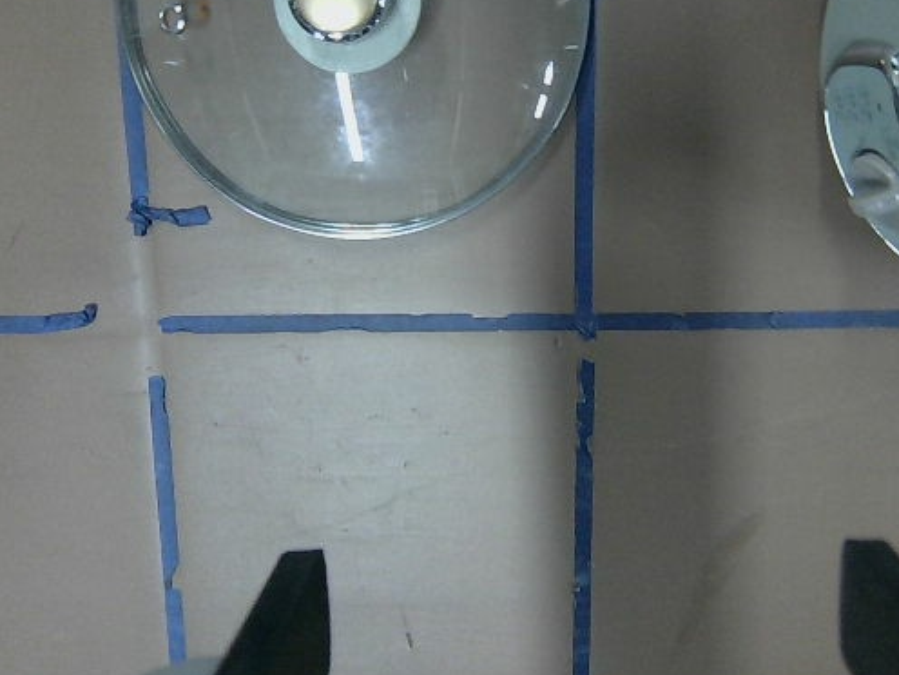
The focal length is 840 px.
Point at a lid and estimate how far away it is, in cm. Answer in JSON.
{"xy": [454, 102], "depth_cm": 44.5}
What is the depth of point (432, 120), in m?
0.446
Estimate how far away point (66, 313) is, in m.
0.462
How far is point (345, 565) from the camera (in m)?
0.490
